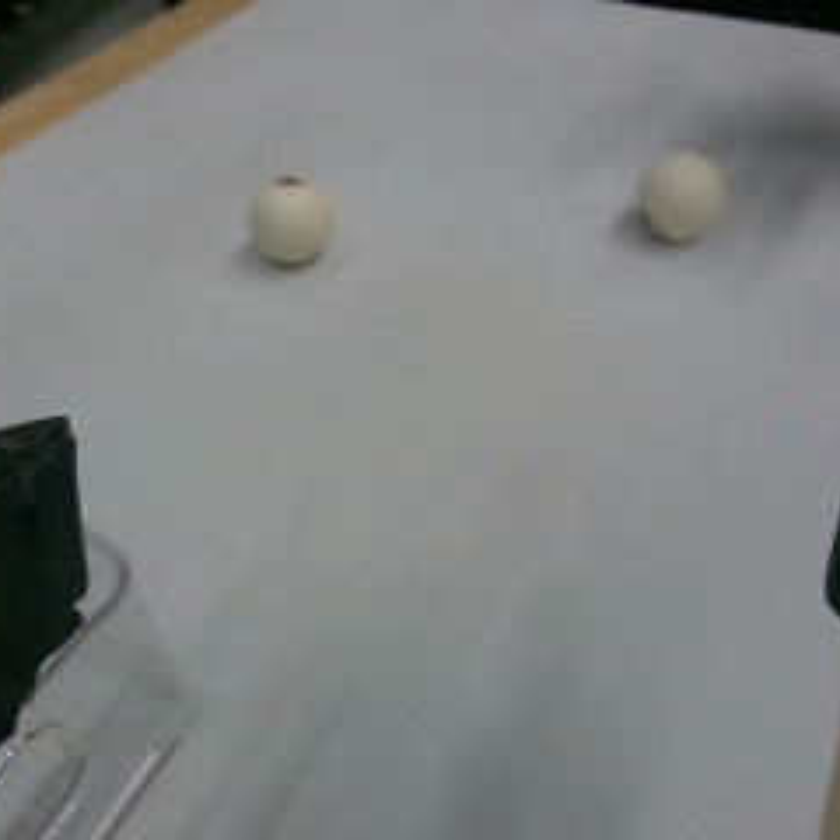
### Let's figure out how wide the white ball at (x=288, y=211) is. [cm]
The breadth of the white ball at (x=288, y=211) is about 3.9 centimetres.

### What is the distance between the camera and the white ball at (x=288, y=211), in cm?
The range from the camera to the white ball at (x=288, y=211) is 35.2 centimetres.

